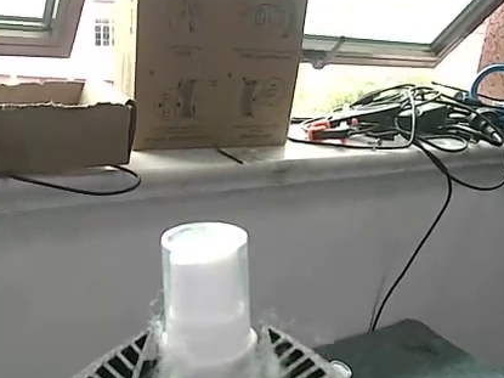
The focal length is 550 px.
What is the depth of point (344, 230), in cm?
66.6
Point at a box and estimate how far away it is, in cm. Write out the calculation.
Pixel: (207, 34)
Edge pixels: (115, 57), (300, 57)
Size in pixels = 300 − 115 = 185 px
Actual size ≈ 19.7 cm
Depth = focal length × actual size ÷ size in pixels = 550 × 19.7 ÷ 185 = 58.6 cm
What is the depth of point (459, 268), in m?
0.80
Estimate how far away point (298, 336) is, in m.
0.69
